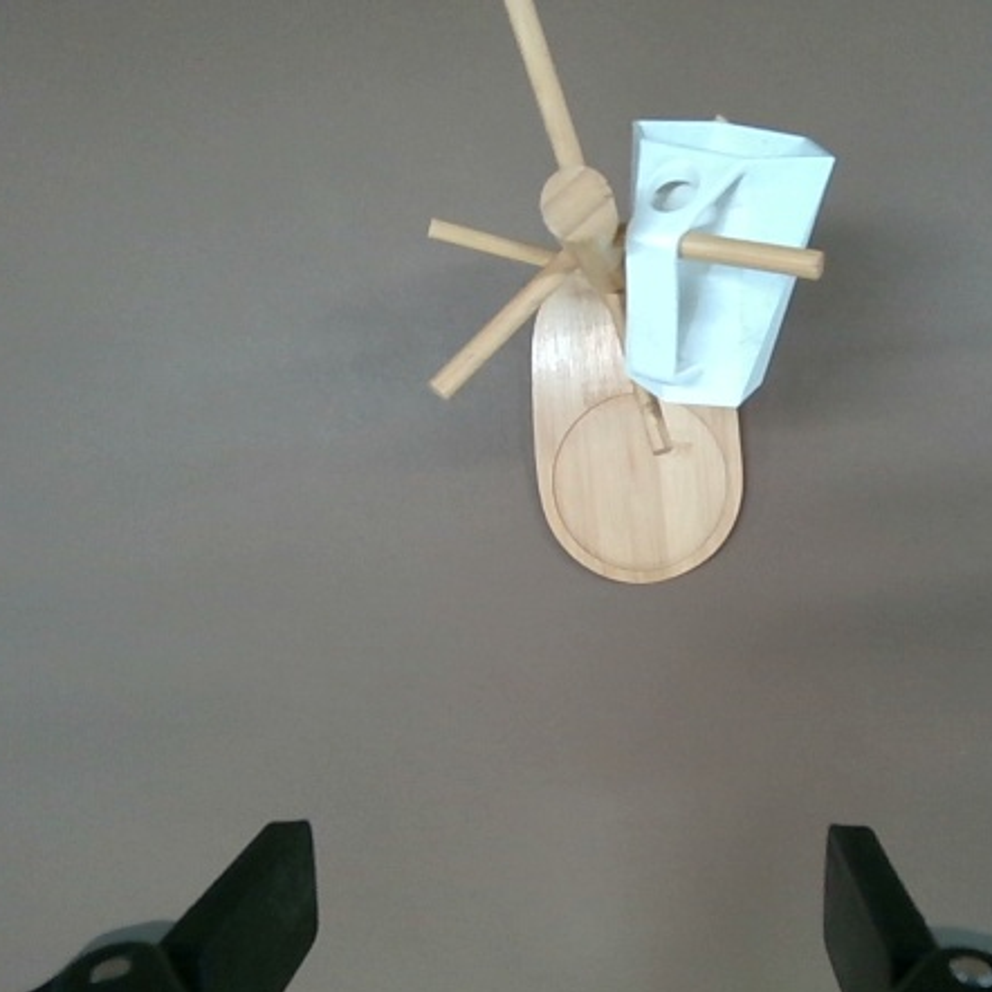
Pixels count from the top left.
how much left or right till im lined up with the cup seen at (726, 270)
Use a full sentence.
Taken left-right from the claw, the cup seen at (726, 270) is located 0.049 meters right.
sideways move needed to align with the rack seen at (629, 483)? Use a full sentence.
The TCP must translate sideways to align with the rack seen at (629, 483), by 0.013 meters right.
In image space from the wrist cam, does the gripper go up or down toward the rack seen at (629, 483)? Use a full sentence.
Per the wrist feed, pointing the jaws at the rack seen at (629, 483) needs a move up.
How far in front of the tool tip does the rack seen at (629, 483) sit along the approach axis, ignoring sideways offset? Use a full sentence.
The approach depth from the fingertips to the rack seen at (629, 483) is about 0.435 meters.
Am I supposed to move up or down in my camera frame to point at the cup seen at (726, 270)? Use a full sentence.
Per the wrist feed, pointing the jaws at the cup seen at (726, 270) needs a move up.
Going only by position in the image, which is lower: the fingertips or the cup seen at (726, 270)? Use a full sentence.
In the image, the fingertips appear lower than the cup seen at (726, 270).
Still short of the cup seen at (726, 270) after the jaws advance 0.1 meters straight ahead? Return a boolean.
True
